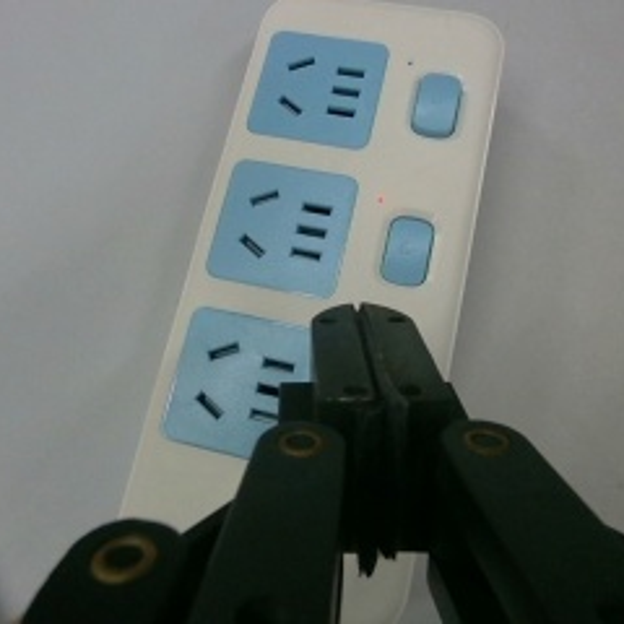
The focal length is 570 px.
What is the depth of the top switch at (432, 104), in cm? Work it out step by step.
Physical span ≈ 1.3 cm
Edges: (413, 101), (460, 109)
Span in pixels = √((460 − 413)² + (109 − 101)²) = 48 px
Depth = focal length × physical span / span in pixels = 570 × 1.3 / 48 = 15.4 cm
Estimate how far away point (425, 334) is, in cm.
13.9
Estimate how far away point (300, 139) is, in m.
0.154
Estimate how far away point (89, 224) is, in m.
0.186
